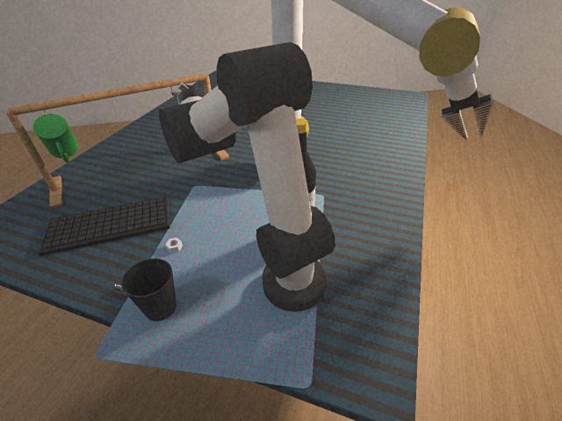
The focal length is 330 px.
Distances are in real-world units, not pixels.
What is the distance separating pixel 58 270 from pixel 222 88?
585mm

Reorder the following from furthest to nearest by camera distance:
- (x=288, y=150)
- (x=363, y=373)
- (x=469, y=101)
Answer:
(x=469, y=101) → (x=363, y=373) → (x=288, y=150)

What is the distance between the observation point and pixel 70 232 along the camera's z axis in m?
0.817

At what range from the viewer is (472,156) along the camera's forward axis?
2523 millimetres

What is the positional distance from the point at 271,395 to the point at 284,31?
47.94 inches

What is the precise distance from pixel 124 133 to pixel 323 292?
3.380ft

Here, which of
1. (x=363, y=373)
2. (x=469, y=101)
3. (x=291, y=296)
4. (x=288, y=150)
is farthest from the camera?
(x=469, y=101)

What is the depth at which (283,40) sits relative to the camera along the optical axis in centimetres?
78.1

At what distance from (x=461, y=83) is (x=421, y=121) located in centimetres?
69.2

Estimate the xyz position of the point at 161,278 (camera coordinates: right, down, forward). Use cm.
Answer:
(-24.3, 13.8, 65.9)

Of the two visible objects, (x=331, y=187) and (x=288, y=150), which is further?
(x=331, y=187)

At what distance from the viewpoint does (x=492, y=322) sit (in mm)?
1449

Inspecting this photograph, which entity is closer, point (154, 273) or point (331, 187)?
point (154, 273)

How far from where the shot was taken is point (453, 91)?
0.673 metres

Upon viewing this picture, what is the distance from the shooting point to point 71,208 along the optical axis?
3.007 feet

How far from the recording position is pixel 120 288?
0.686 m

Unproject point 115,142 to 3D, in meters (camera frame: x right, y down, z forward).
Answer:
(-0.616, -0.253, 1.210)

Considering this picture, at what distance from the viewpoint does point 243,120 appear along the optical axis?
47.8cm

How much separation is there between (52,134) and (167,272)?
518 millimetres

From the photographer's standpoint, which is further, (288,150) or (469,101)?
(469,101)

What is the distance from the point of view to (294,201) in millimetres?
542

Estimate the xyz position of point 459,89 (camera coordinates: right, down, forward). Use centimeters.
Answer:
(36.4, -24.8, 66.2)

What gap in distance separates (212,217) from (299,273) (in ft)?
1.166
